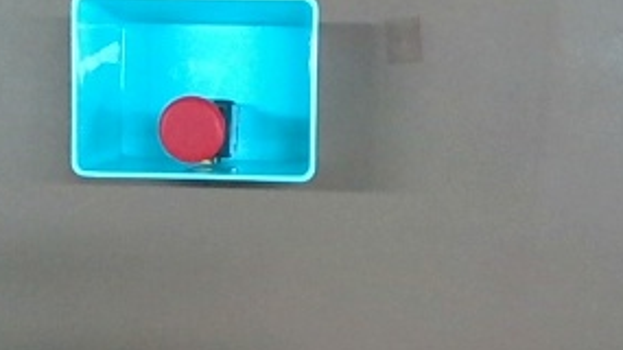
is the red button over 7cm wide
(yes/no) No
